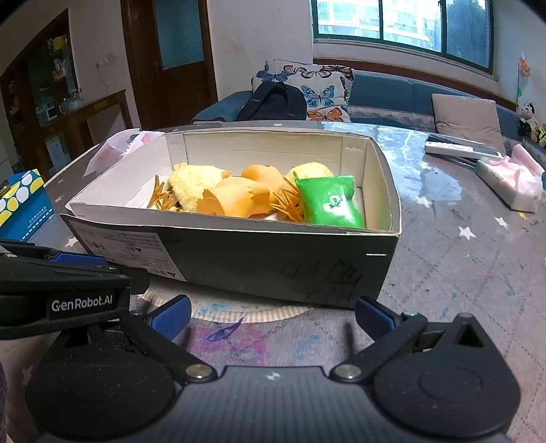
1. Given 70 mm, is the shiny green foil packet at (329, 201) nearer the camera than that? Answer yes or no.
No.
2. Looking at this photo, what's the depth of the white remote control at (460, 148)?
344 mm.
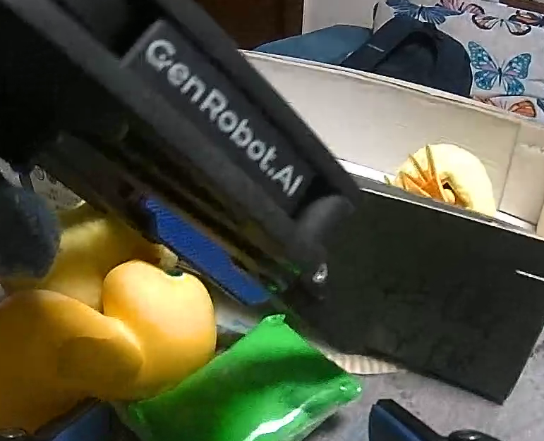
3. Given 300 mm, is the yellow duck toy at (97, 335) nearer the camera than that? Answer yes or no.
Yes.
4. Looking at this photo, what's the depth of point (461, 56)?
1380 mm.
